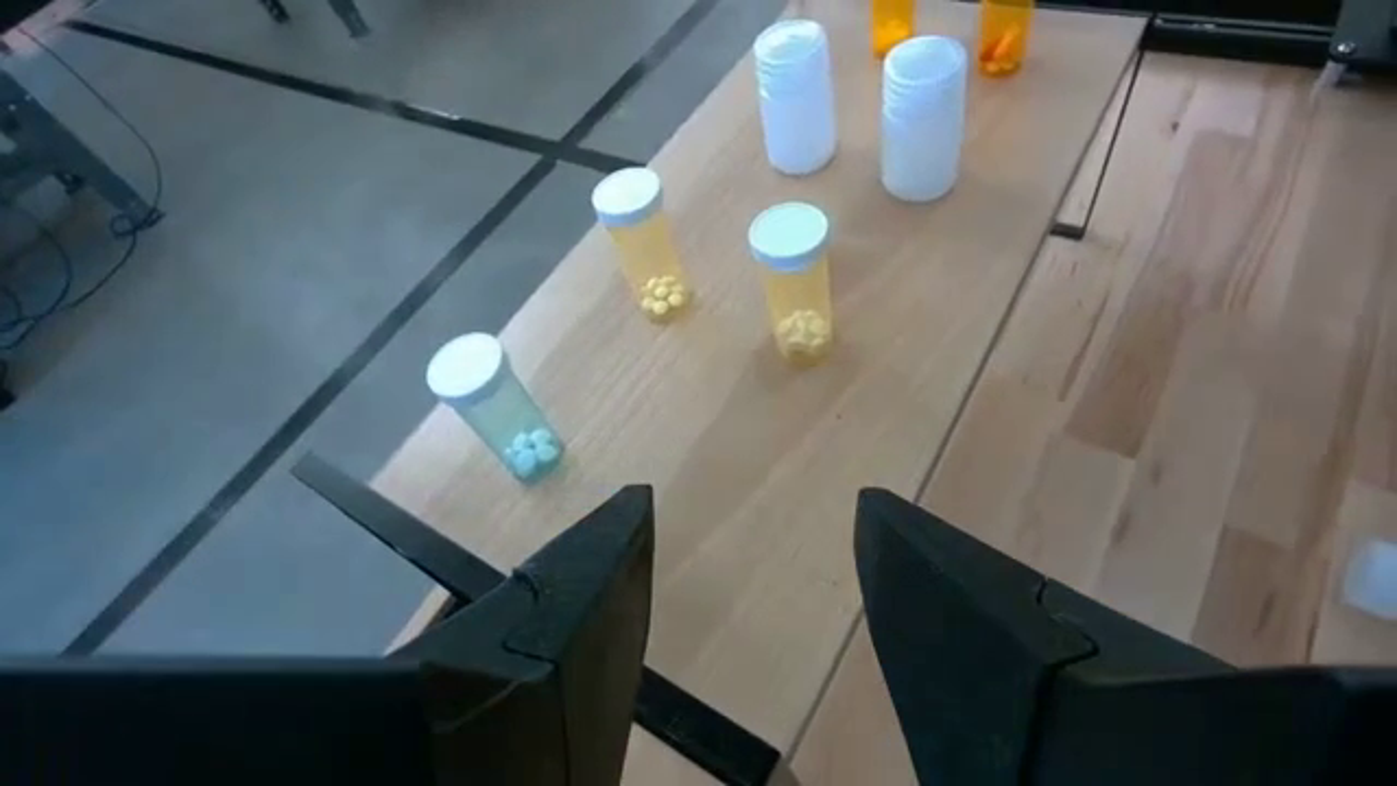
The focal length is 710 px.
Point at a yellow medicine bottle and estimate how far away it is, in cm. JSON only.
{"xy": [627, 197], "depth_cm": 26.4}
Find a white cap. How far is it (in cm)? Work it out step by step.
Location: (789, 232)
Opposite edges: (749, 236), (826, 236)
Span in pixels = 826 − 749 = 77 px
Real span ≈ 2.5 cm
Distance from the camera = focal length × real span ÷ span in pixels = 710 × 2.5 ÷ 77 = 23.1 cm
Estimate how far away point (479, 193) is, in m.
2.10
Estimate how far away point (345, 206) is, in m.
2.21
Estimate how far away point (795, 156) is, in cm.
33.5
